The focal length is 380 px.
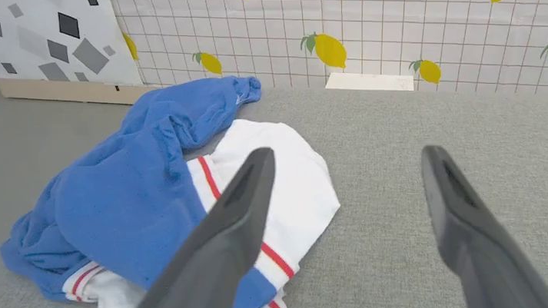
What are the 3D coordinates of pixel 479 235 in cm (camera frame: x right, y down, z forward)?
(4.4, 1.8, 7.6)

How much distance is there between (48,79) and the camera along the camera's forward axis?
127.0cm

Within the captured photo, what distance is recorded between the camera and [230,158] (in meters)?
0.320

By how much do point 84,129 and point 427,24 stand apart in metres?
1.007

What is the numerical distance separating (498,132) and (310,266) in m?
0.232

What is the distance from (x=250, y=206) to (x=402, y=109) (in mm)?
352

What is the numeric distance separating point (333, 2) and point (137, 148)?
0.675 metres

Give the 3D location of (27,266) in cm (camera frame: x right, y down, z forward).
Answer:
(-17.9, 8.2, 30.5)

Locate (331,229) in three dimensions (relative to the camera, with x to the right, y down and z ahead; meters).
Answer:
(0.042, 0.055, 0.277)

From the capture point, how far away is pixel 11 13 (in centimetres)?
114.4

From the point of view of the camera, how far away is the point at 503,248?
7.1 centimetres

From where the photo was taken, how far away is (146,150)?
352 millimetres

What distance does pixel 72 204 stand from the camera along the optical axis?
28.4 centimetres

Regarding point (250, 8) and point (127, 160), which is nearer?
point (127, 160)

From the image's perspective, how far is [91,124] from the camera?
3.960 ft

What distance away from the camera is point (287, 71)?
1.014m

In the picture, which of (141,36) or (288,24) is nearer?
(288,24)

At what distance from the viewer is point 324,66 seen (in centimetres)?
97.6

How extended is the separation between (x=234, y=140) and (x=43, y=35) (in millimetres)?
1097

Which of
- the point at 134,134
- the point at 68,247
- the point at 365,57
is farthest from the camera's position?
the point at 365,57

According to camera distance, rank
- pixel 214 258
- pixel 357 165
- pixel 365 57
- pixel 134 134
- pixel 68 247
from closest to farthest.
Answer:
1. pixel 214 258
2. pixel 68 247
3. pixel 357 165
4. pixel 134 134
5. pixel 365 57

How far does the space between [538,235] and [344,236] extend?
136 mm

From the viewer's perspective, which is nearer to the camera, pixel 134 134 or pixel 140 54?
pixel 134 134
